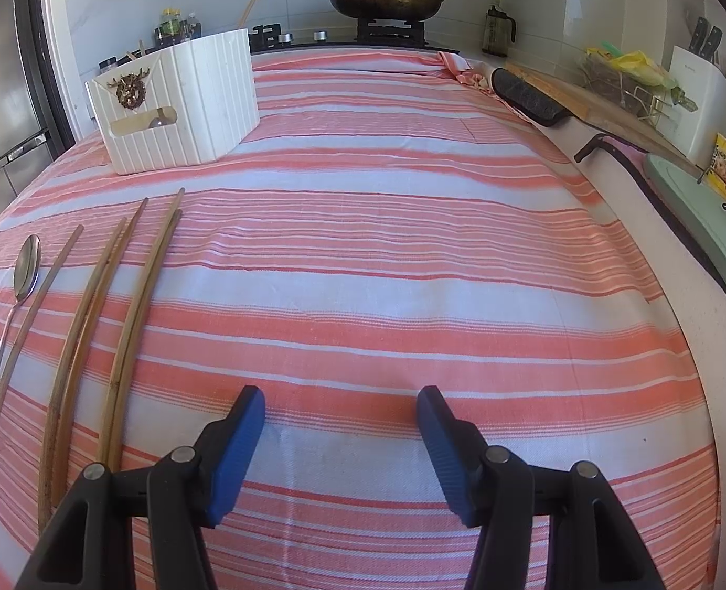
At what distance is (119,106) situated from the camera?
0.202 m

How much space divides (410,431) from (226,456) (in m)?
0.069

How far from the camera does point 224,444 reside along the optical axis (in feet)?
0.246

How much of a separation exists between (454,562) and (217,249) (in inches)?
7.68

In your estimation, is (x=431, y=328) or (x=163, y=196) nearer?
(x=431, y=328)

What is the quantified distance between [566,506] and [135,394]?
16.6cm

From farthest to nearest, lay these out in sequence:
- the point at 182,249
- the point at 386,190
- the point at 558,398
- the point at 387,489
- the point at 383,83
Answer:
the point at 383,83
the point at 386,190
the point at 182,249
the point at 558,398
the point at 387,489

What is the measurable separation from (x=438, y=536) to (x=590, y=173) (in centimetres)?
31.1

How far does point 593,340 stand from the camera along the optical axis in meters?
0.139

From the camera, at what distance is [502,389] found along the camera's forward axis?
0.409ft

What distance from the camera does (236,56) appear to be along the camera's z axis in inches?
9.28

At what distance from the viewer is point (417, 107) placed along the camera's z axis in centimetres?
36.2

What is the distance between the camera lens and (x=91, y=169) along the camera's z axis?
0.291 meters

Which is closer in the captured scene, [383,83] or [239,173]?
[239,173]

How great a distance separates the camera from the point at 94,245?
18.5cm

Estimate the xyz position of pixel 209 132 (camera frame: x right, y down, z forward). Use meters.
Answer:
(-0.137, -0.150, 0.244)

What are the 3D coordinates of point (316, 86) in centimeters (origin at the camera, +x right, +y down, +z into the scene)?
(-7.0, -34.1, 44.2)

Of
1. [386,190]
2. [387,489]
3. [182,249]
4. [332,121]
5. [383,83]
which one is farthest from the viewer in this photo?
[383,83]

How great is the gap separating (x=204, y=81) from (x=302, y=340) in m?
0.240

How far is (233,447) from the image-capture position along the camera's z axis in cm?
7.7

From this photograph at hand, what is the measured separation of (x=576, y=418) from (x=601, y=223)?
172mm

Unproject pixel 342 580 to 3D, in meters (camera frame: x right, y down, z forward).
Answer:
(-0.004, 0.094, 0.075)
